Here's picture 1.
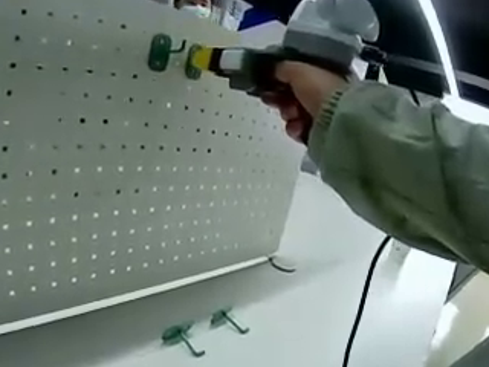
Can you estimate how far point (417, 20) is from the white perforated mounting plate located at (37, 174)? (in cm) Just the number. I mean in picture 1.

453.6

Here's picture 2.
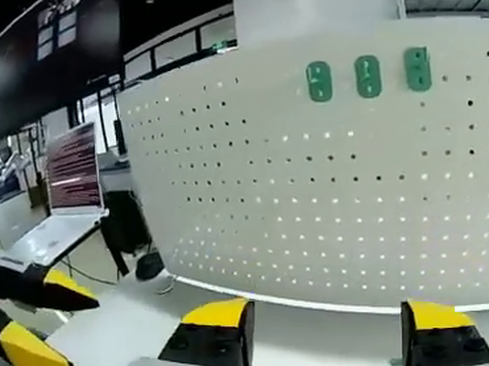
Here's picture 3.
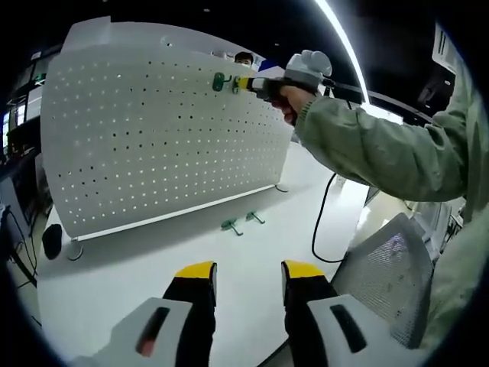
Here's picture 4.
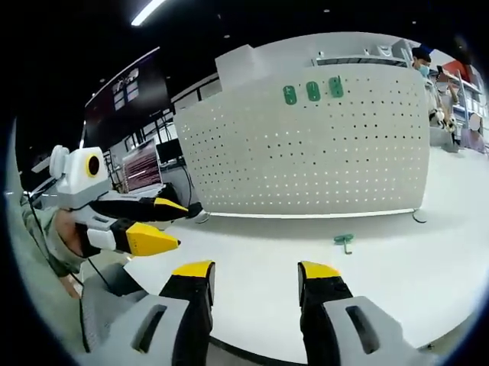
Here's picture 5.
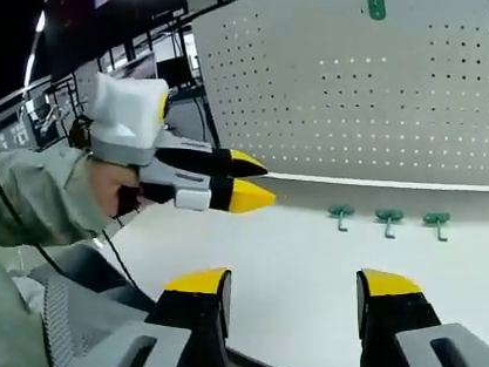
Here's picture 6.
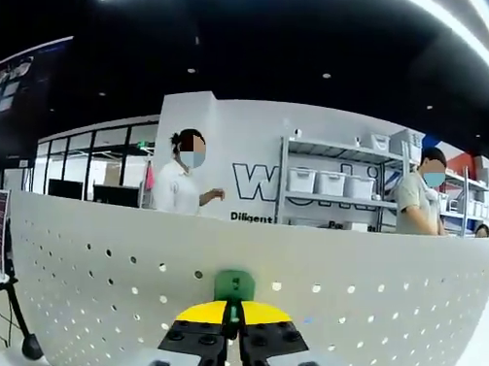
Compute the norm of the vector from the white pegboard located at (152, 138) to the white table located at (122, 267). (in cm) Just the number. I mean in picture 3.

24.6

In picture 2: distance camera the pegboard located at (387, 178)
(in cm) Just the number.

26.7

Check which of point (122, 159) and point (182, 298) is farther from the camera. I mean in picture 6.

point (122, 159)

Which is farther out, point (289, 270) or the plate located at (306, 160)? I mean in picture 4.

plate located at (306, 160)

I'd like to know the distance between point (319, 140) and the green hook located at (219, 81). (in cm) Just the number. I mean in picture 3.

23.7

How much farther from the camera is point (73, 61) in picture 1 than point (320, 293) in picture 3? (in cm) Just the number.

19.7

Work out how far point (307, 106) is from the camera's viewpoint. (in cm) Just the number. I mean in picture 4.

30.0

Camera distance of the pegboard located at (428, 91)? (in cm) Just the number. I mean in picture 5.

27.3

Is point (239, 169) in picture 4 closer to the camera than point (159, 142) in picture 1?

no

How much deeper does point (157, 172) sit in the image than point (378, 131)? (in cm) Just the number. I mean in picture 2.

19.9

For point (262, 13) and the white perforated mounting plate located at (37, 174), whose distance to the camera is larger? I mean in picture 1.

point (262, 13)

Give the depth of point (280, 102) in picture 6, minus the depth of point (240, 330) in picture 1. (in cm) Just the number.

235.5

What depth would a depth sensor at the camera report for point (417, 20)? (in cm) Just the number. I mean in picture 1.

338.4

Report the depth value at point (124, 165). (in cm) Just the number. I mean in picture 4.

72.3

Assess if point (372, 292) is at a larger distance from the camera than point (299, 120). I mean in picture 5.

no

